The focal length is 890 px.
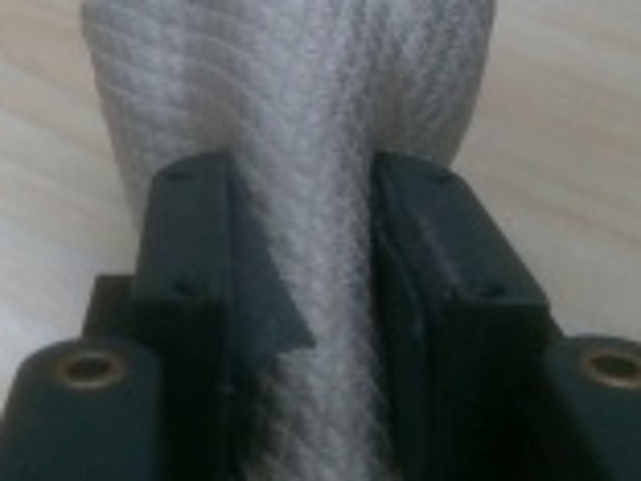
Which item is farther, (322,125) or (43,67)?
(43,67)

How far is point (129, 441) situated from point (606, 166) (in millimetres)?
140

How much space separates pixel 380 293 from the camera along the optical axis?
0.091m

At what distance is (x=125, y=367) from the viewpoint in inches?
2.67

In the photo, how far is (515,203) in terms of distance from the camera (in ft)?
0.565

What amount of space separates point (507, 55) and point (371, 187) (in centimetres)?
10.4

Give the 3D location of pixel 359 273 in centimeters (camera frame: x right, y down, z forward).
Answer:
(0.4, 0.3, 9.0)

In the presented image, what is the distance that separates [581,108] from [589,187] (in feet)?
0.060

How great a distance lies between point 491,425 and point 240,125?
1.50 inches

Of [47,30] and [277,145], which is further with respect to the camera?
[47,30]

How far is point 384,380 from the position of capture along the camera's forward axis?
0.290 feet

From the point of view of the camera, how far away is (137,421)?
0.204 feet

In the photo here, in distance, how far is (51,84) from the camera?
0.551 feet

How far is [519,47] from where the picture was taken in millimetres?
190

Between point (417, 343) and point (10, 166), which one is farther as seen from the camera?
point (10, 166)

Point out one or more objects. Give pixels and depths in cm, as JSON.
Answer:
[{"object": "folded white cloth", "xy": [314, 59], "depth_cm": 9.2}]

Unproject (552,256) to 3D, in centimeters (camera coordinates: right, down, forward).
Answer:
(4.1, 0.3, 16.8)

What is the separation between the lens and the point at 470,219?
8.7 centimetres
